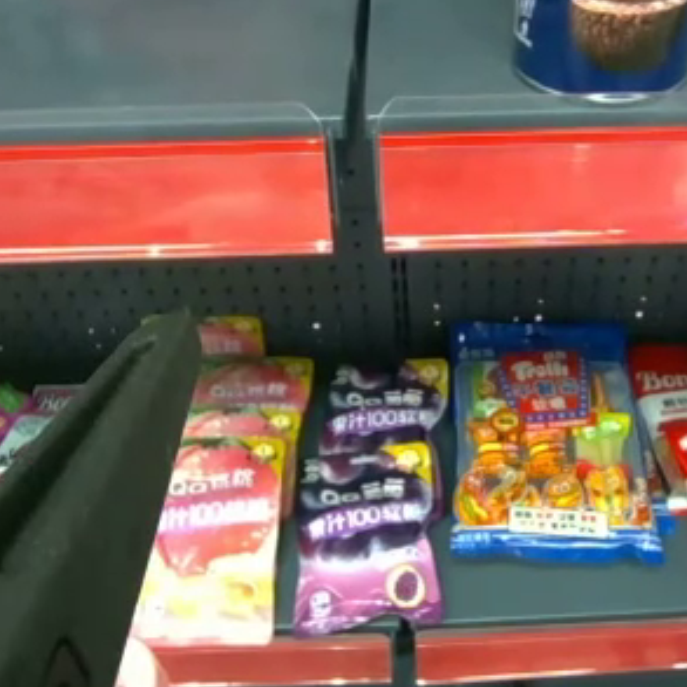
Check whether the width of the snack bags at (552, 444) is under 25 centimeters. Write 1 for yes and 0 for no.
1

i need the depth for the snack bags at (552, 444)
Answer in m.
Around 0.631 meters

